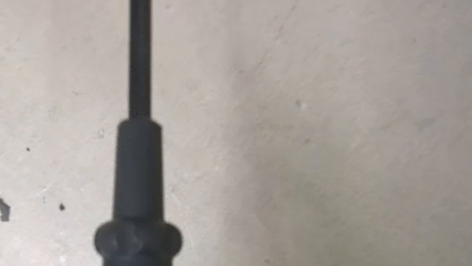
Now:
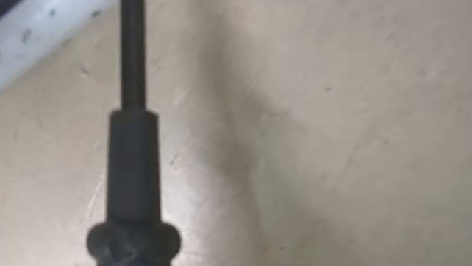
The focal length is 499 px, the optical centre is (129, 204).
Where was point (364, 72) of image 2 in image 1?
out of view
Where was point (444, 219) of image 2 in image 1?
[352, 48]
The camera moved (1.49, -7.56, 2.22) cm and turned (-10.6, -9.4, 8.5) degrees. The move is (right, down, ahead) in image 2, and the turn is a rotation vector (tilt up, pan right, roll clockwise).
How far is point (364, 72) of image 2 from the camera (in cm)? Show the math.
In image 1: out of view, so can't triangulate
Depth by eye ~ 9.1 cm
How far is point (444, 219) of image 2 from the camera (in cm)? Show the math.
In image 1: (352, 48)
Lens distortion: small, but non-square pixels can throw off triangulation
Depth by eye ~ 9.2 cm
